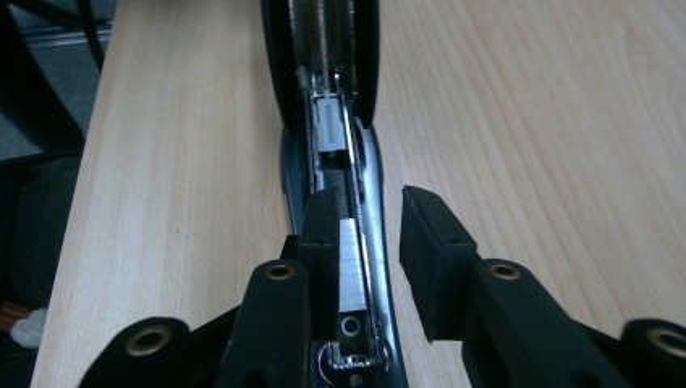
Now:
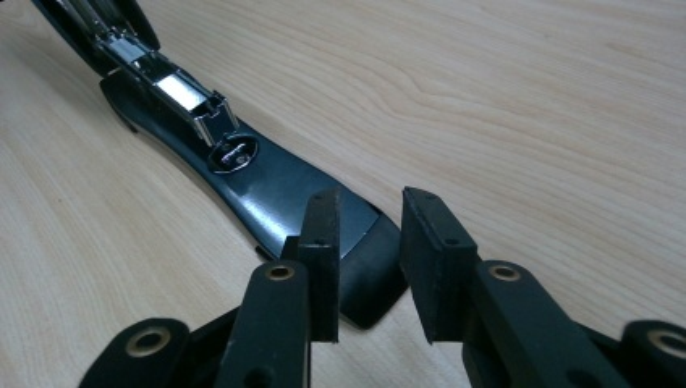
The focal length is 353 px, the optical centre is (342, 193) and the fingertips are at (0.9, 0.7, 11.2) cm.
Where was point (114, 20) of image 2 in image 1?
[340, 59]
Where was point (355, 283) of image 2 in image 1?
out of view
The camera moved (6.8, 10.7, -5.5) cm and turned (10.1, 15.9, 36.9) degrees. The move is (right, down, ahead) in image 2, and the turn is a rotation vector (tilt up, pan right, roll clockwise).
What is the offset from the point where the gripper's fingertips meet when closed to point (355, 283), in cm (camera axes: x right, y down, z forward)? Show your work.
Match in image 1: out of view, so can't triangulate
Estimated depth ≈ 14.0 cm
Right of the camera = (x − centre x) × depth / focal length = (355 − 342) × 14.0 / 353 = 0.5 cm
Down from the camera = (y − centre y) × depth / focal length = (283 − 193) × 14.0 / 353 = 3.6 cm
Offset = (right, down, depth) − fingertips = (0.5, 3.6, 14.0) − (0.9, 0.7, 11.2) = (-0.4, 2.9, 2.8) cm
Is that point where the fingertips would close? no
